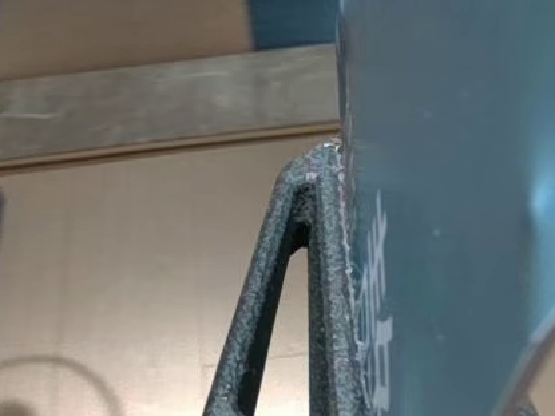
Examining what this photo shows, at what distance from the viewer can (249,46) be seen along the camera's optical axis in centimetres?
166.6

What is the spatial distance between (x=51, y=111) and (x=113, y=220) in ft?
1.003

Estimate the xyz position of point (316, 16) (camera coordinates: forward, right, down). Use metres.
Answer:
(1.717, 0.074, -0.378)

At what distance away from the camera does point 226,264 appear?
4.269 feet

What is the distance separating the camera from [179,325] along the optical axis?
1227 millimetres

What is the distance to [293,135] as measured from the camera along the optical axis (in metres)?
1.486

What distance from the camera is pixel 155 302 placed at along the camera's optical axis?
4.132 feet

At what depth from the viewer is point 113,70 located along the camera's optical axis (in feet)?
5.389

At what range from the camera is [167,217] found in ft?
4.527

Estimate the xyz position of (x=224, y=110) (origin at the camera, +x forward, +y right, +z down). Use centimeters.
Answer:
(153.2, -9.7, -17.2)

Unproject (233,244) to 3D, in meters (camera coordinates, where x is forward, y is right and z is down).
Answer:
(1.327, -0.070, 0.056)

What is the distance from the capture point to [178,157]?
4.826ft

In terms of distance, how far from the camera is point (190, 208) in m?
1.389
